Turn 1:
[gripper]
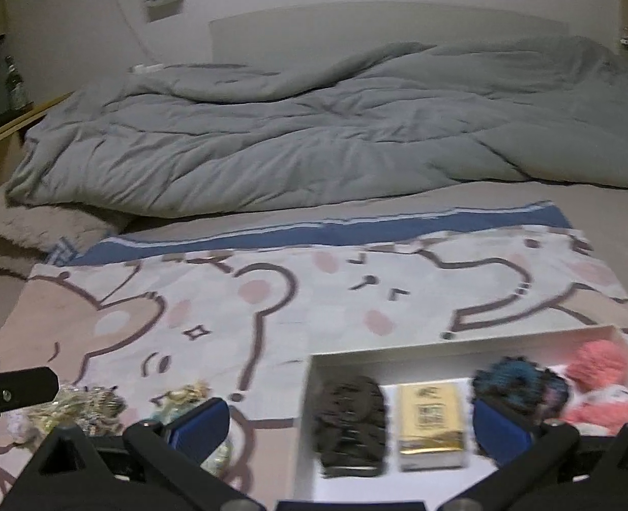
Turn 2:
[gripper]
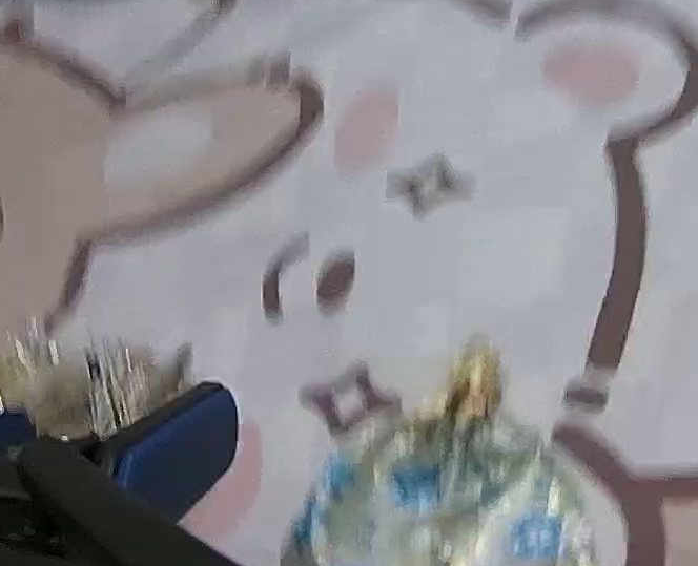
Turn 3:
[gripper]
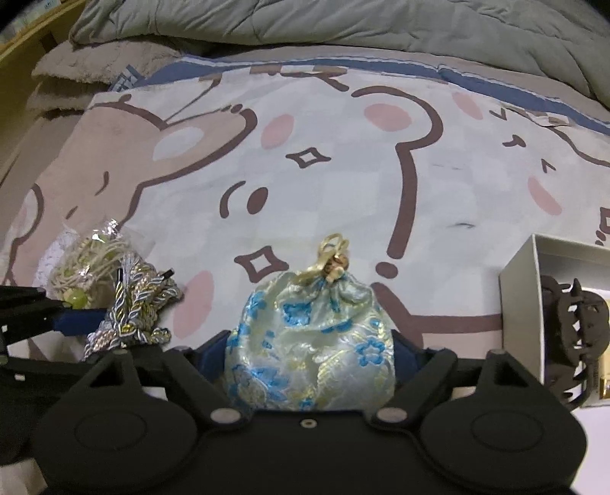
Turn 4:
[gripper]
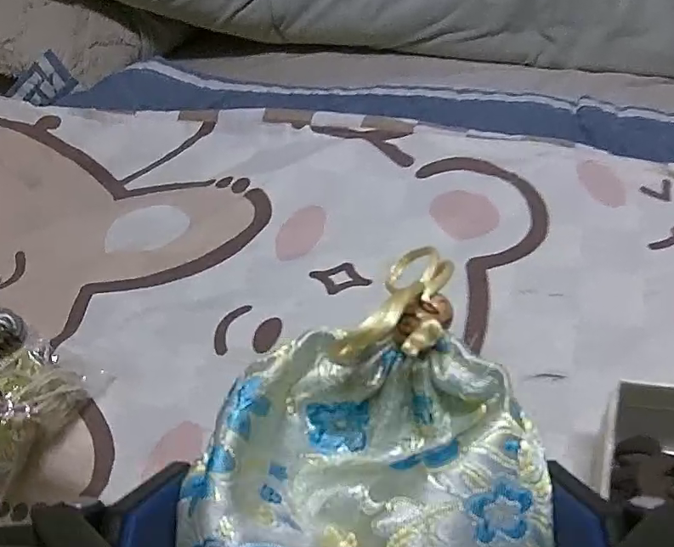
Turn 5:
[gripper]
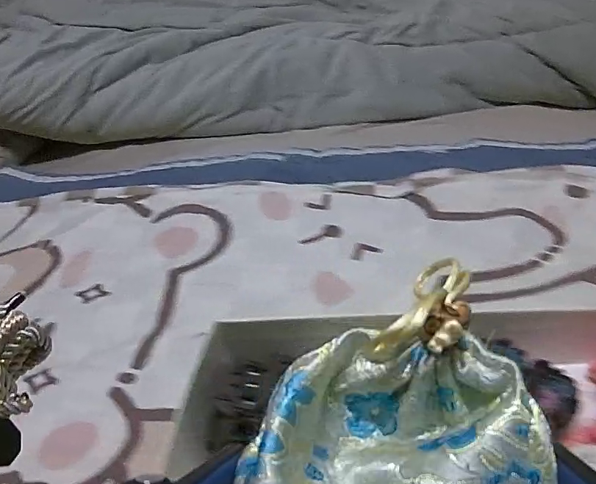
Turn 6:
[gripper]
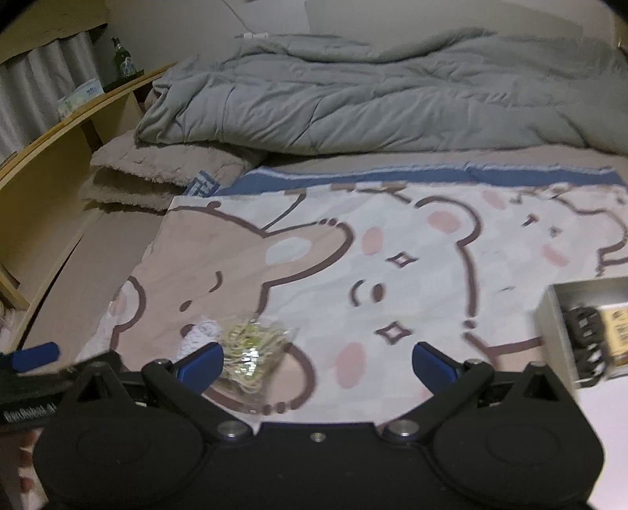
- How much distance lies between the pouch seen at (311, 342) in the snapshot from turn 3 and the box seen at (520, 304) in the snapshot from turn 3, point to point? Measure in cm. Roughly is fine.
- 12 centimetres
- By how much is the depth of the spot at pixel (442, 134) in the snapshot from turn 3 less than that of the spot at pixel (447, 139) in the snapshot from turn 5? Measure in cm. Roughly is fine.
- 42 centimetres
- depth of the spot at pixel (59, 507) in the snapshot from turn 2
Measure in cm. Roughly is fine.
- 8 centimetres
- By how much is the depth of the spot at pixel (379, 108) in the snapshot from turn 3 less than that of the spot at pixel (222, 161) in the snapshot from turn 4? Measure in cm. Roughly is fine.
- 23 centimetres
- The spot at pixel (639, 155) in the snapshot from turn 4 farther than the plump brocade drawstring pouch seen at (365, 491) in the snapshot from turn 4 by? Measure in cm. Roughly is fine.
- 33 centimetres
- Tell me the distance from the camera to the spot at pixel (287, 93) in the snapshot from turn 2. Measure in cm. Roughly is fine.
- 39 centimetres
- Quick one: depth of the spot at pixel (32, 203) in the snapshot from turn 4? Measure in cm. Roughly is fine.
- 49 centimetres
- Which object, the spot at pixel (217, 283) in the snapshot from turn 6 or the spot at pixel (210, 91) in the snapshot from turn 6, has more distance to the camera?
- the spot at pixel (210, 91) in the snapshot from turn 6
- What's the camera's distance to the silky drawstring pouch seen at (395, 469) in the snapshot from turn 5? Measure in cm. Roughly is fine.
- 11 centimetres
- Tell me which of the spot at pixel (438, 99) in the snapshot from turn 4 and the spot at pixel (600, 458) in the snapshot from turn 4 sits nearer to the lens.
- the spot at pixel (600, 458) in the snapshot from turn 4
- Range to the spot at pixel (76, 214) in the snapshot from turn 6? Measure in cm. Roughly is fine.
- 69 centimetres
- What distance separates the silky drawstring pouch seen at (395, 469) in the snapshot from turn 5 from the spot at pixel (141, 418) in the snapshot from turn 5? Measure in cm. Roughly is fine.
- 30 centimetres
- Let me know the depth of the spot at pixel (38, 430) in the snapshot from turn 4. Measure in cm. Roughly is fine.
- 31 centimetres
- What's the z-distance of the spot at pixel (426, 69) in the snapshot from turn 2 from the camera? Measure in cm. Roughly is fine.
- 37 centimetres
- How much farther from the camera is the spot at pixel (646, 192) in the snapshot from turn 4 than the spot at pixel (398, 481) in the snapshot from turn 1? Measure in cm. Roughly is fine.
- 15 centimetres
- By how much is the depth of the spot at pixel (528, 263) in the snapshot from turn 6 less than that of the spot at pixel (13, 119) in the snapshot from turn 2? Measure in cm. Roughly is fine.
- 15 centimetres
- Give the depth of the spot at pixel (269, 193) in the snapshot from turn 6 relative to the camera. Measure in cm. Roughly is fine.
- 49 centimetres
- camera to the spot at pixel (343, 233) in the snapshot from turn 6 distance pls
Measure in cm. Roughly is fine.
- 40 centimetres
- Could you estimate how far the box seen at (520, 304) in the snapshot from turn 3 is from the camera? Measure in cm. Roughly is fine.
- 13 centimetres
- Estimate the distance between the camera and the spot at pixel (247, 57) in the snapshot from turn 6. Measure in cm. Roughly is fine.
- 66 centimetres
